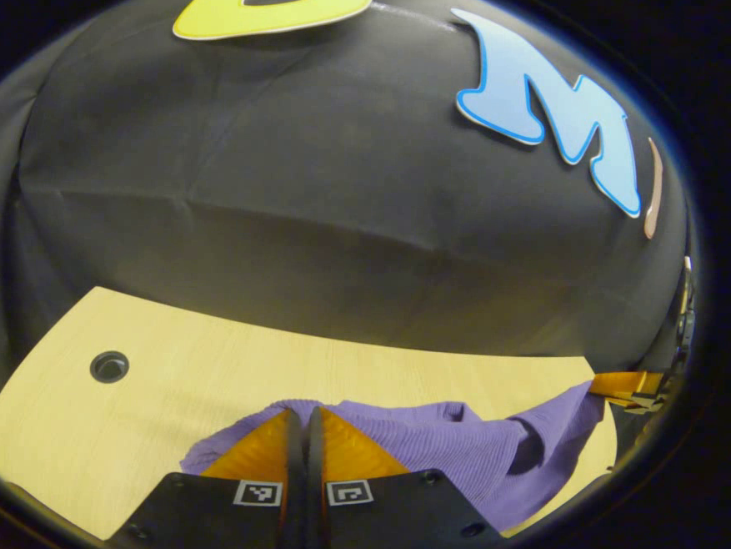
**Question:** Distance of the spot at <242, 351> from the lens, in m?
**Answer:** 0.315 m

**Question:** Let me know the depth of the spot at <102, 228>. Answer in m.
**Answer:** 0.261 m

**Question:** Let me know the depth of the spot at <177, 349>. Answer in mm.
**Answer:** 274 mm

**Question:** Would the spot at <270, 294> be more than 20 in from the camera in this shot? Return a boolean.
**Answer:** false

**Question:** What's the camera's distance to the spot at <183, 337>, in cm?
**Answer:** 29.6 cm

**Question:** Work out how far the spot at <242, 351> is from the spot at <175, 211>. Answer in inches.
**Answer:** 9.1 in

